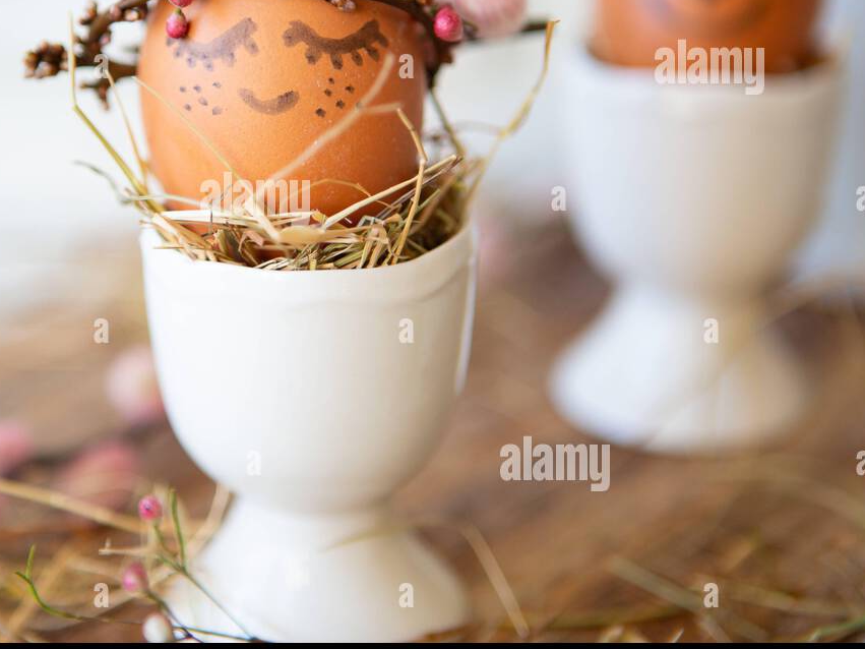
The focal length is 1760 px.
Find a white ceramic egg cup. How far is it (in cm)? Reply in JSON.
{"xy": [312, 434], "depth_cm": 27.9}
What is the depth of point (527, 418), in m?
0.380
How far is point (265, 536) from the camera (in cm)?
30.2
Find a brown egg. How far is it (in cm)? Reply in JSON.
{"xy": [281, 91], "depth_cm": 26.8}
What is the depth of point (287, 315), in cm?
27.1
